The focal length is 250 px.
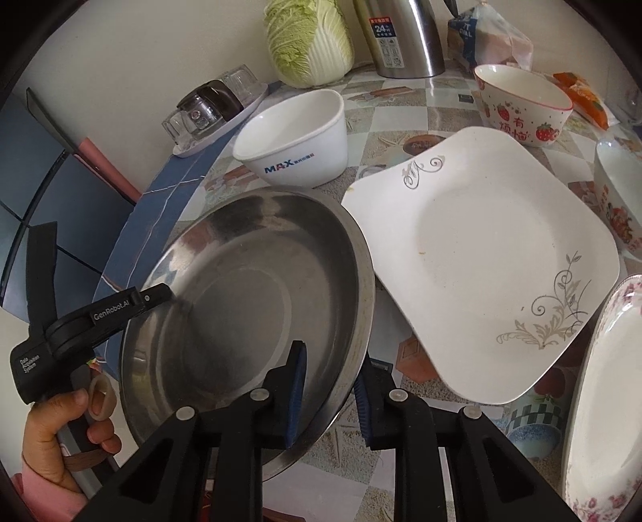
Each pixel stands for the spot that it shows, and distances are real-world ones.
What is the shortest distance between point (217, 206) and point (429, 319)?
0.675 feet

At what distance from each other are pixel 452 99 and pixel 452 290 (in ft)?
0.871

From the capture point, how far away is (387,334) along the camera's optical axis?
0.473 ft

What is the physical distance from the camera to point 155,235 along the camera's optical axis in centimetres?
31.3

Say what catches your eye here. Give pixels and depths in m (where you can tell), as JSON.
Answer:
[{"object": "white bowl", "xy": [297, 137]}, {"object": "flowery plate", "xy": [606, 402]}, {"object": "bench", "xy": [401, 109], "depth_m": 0.235}, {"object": "cabbage", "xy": [309, 40]}, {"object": "strawberry bowl", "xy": [522, 109]}, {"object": "square white plate", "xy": [482, 265], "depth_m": 0.133}]

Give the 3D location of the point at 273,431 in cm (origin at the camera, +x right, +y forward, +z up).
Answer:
(-1.6, 6.4, -4.5)

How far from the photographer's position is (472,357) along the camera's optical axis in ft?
0.340

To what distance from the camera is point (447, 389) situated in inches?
4.61

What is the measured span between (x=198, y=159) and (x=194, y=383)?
40.2 centimetres

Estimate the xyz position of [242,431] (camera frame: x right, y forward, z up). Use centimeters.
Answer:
(-2.4, 5.8, -4.2)

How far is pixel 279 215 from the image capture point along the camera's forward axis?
194mm

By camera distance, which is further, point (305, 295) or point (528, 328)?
point (305, 295)

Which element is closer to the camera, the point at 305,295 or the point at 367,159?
the point at 305,295

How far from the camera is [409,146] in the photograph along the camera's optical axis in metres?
0.204

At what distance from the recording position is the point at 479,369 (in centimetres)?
9.7

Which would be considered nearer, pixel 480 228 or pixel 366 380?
pixel 366 380

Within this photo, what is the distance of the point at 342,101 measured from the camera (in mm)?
167

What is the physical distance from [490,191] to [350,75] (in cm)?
37.5
